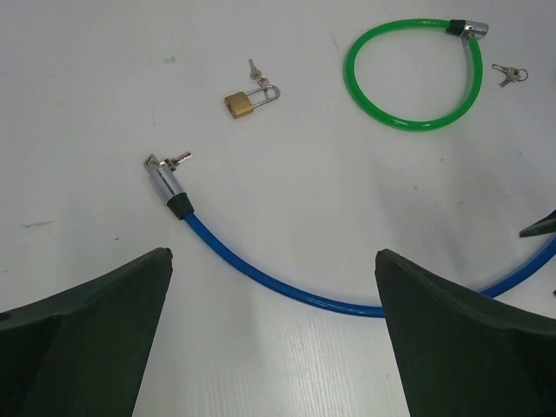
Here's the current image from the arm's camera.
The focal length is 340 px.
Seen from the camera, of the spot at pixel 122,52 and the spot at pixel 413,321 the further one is the spot at pixel 122,52.
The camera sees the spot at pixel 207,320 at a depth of 0.345 meters.
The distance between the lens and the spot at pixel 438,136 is 0.456 meters.
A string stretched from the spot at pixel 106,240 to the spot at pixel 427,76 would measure 0.482 meters.
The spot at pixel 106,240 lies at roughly 0.360 meters from the camera.
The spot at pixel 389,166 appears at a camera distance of 0.431 meters.
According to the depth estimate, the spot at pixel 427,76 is 0.490 meters from the camera.
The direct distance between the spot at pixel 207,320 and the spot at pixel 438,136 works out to 0.377 meters.
